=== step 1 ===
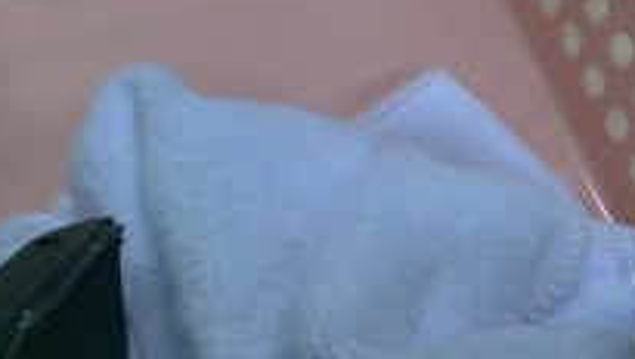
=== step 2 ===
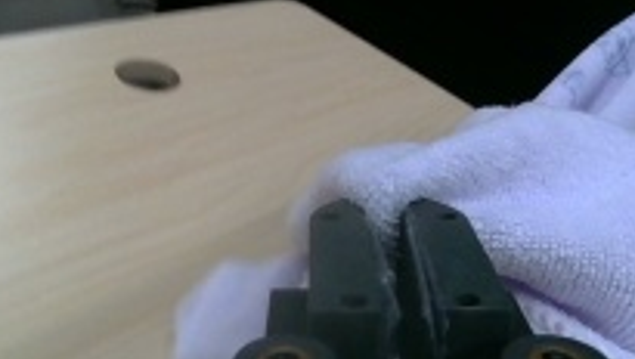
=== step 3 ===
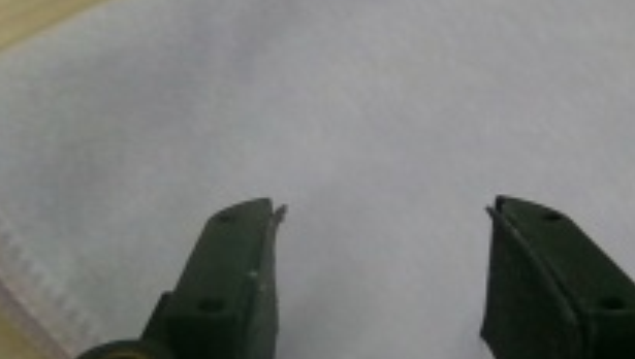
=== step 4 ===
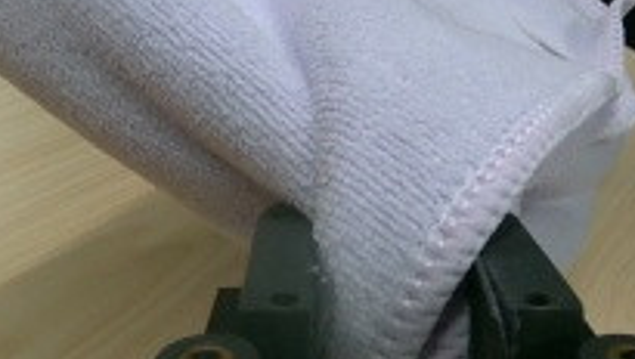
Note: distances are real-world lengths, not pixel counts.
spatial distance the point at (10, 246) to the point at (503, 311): 0.24 meters
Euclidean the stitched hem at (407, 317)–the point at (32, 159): 0.26 meters
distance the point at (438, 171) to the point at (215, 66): 0.04 meters
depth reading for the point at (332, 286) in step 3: 0.15 meters
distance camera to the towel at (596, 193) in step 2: 0.14 meters
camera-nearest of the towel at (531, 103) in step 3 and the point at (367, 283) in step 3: the point at (367, 283) in step 3
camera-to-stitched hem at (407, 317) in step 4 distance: 0.09 meters
